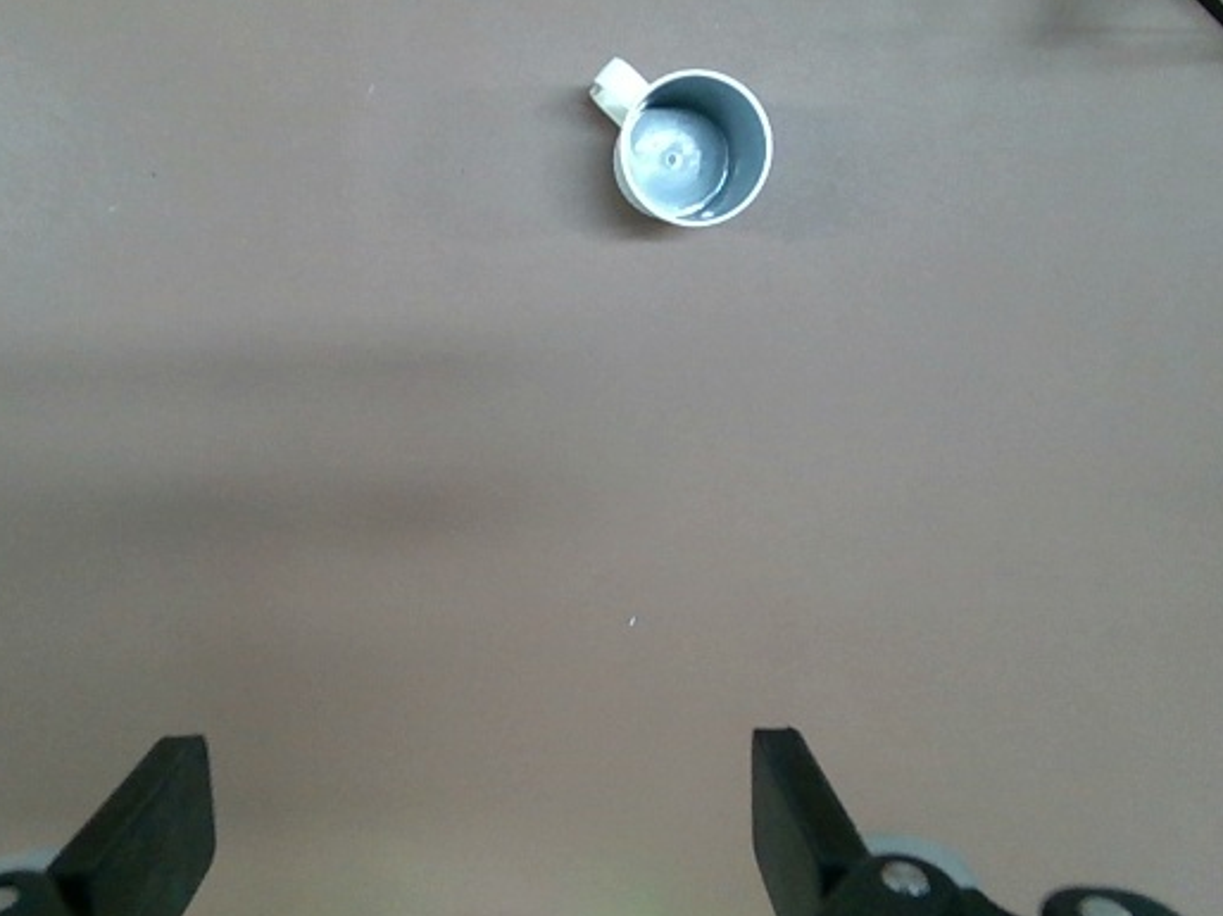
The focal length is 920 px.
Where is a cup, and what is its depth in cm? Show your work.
Position in the image: (695, 134)
Endpoints: (668, 221), (688, 70)
Apparent size = √((688 - 668)² + (221 - 70)²) = 152 px
Actual size ≈ 9.7 cm
Distance = focal length · actual size / apparent size = 920 · 9.7 / 152 = 58.7 cm
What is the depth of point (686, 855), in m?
0.697
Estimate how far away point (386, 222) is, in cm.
60.1
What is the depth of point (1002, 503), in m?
0.637
